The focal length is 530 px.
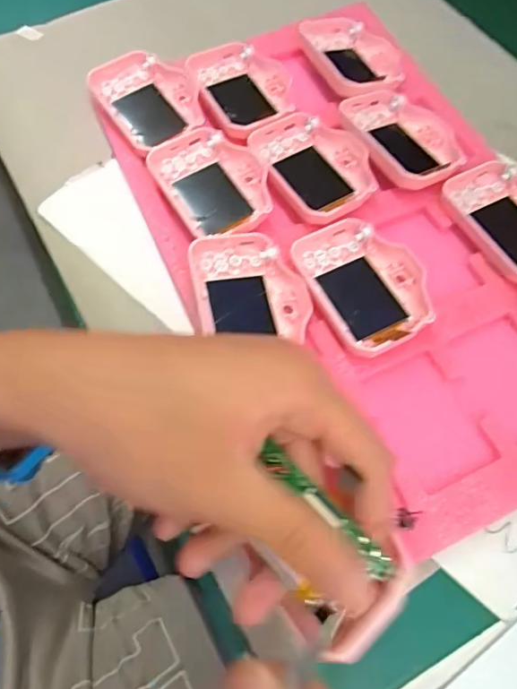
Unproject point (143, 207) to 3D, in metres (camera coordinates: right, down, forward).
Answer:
(-0.074, -0.089, 0.342)

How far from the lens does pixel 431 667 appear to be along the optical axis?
23.8cm

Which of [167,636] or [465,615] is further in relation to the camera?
[167,636]

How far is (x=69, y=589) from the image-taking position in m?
0.421

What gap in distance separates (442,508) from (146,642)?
25.0 centimetres

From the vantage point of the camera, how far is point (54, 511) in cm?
43.3

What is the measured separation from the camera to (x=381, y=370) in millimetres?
288

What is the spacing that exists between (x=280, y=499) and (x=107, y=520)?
32.0 cm

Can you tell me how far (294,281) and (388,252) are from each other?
59 millimetres

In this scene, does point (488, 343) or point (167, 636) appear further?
point (167, 636)

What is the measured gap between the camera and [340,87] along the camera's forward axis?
1.157 feet

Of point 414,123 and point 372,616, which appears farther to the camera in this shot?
point 414,123

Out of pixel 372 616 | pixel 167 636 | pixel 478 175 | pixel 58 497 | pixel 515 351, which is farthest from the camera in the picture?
pixel 58 497

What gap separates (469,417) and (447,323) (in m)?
0.053

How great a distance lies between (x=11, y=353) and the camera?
201 mm

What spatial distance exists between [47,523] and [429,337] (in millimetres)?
328

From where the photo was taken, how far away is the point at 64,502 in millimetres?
437

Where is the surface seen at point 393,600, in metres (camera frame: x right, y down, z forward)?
(0.049, 0.092, 0.195)

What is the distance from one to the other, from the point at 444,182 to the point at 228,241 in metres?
0.142

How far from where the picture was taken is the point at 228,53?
38.0 cm

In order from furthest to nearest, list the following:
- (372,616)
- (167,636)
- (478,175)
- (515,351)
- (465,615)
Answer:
1. (167,636)
2. (478,175)
3. (515,351)
4. (465,615)
5. (372,616)

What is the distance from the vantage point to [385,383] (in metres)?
0.286

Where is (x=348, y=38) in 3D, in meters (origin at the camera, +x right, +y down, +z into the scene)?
(0.070, -0.236, 0.399)
